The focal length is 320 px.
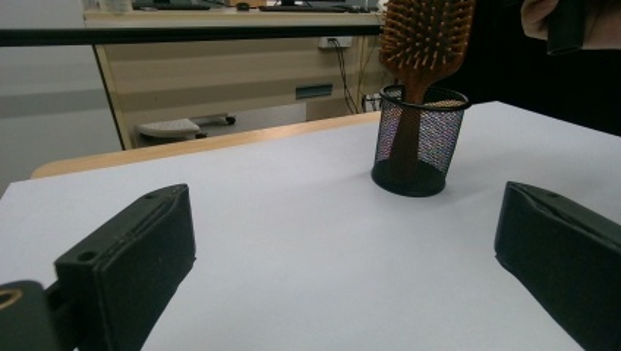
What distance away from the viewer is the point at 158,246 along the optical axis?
2.83 inches

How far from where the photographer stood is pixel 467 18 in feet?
0.932

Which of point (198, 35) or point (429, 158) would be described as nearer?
point (429, 158)

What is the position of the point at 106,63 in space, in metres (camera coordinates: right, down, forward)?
(-0.759, -0.417, 1.169)

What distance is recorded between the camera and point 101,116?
121.8 centimetres

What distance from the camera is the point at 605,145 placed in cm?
47.0

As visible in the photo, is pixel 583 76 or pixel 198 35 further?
pixel 198 35

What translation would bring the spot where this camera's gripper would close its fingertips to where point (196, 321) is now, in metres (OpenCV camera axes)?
(-0.081, 0.084, 0.086)

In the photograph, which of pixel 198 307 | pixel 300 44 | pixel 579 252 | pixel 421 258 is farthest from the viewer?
pixel 300 44

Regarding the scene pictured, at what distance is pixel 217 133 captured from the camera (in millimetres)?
2012

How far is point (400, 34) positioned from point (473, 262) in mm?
214

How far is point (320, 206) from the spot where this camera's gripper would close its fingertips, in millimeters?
203

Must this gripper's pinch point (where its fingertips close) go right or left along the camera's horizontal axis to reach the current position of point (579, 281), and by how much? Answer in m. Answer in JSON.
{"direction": "right", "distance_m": 0.047}

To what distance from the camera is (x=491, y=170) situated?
1.280ft

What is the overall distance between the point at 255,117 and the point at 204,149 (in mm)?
1893

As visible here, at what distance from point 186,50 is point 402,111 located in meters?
1.223

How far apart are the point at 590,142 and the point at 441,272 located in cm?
42.5

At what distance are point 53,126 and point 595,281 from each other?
149.0 cm

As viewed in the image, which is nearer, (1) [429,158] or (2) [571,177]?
(1) [429,158]

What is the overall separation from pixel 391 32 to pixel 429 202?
17.2cm

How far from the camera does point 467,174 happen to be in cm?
37.9

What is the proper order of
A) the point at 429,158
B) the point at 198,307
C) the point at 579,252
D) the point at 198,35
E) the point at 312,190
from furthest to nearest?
the point at 198,35 → the point at 312,190 → the point at 429,158 → the point at 198,307 → the point at 579,252

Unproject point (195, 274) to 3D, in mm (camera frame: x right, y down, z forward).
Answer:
(-85, 73, 234)

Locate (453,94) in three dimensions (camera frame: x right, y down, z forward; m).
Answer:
(0.151, -0.087, 0.336)

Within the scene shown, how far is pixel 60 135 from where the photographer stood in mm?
1175

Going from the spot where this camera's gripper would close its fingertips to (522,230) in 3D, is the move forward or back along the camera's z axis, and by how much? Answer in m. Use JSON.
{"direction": "back", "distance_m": 0.033}

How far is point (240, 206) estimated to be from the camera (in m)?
0.310
